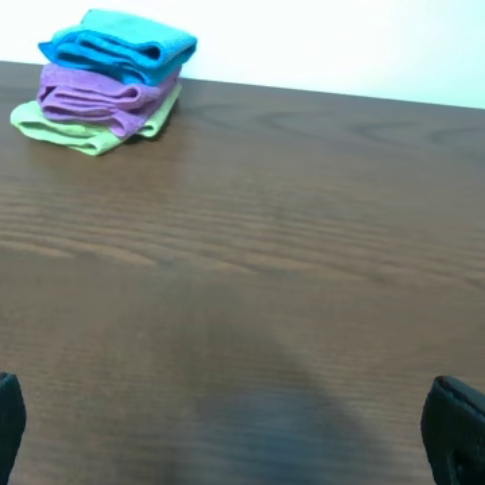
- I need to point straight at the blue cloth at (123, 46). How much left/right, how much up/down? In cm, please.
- Left: 8.9 centimeters / up: 5.8 centimeters
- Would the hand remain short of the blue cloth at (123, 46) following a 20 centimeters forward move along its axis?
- Yes
